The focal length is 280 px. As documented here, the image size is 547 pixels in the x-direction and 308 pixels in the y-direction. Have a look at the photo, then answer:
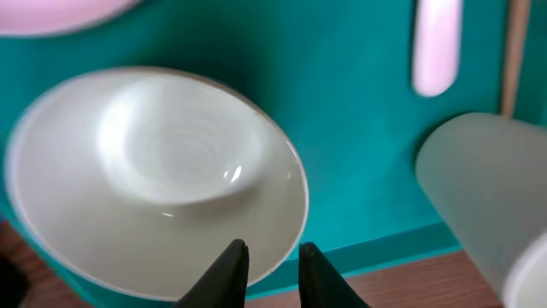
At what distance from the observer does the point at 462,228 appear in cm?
12.7

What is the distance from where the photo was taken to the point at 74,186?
12.8 centimetres

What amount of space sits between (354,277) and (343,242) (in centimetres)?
4.8

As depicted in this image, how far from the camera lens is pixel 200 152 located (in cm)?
15.4

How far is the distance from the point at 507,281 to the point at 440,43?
104mm

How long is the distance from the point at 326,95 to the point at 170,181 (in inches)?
3.97

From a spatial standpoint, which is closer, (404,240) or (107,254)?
(107,254)

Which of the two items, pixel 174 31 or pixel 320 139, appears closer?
pixel 174 31

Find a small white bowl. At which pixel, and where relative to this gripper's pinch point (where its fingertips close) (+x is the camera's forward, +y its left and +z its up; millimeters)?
(162, 171), offset (62, 62, 24)

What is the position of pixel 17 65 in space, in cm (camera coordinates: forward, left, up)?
(13.1, 12.2, 4.2)

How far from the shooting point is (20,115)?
0.142 m

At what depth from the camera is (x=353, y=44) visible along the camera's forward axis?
0.136 meters

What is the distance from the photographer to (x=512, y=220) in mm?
101

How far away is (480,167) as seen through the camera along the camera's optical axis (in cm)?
12.4

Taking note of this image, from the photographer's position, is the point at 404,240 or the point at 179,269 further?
the point at 404,240

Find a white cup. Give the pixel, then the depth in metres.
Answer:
(487, 197), 0.114 metres

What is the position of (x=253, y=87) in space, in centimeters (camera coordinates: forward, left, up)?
(14.3, 1.1, 3.4)

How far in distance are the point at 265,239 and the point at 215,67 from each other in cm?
9.2

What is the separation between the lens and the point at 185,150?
0.501 feet
